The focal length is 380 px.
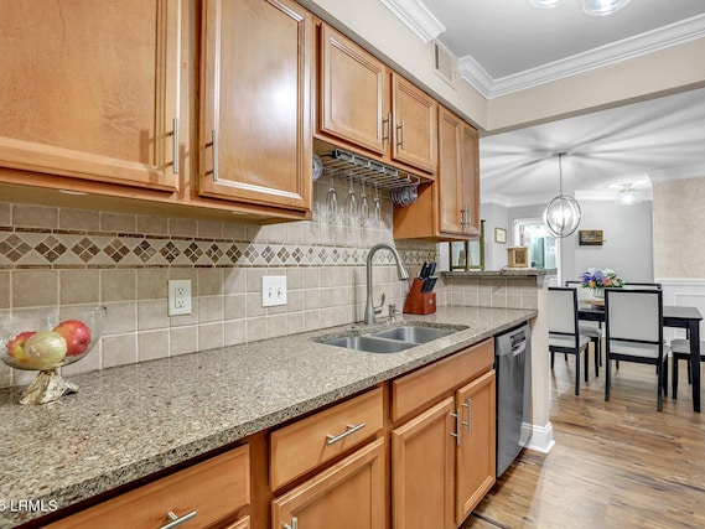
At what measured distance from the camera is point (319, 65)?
1447 mm

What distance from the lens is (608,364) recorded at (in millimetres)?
3153

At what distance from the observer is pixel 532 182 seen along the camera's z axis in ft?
18.9

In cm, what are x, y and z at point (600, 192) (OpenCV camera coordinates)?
(420, -122, 640)

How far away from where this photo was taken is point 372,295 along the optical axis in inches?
78.4

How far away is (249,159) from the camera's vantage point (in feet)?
3.75

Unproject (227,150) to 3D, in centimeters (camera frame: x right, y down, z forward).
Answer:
(-36, -32, 109)

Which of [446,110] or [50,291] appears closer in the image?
[50,291]

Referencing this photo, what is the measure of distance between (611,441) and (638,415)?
628 mm

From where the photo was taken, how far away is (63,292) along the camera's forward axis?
1038mm

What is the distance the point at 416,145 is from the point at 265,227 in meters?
0.92

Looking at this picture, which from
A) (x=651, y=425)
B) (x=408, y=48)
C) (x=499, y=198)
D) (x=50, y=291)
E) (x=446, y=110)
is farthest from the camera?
(x=499, y=198)

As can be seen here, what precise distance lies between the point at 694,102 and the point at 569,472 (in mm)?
2950

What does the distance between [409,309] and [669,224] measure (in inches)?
187

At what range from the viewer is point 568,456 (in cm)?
228

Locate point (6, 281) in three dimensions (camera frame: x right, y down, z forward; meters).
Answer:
(-0.86, 0.04, 0.95)

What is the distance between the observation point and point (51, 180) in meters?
0.79

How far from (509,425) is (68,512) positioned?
75.8 inches

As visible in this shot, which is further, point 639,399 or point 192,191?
point 639,399

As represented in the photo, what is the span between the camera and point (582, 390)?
11.3ft

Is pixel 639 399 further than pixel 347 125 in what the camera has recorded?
Yes

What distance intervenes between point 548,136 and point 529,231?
3.87 metres

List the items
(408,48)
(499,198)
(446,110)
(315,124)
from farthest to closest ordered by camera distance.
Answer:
1. (499,198)
2. (446,110)
3. (408,48)
4. (315,124)
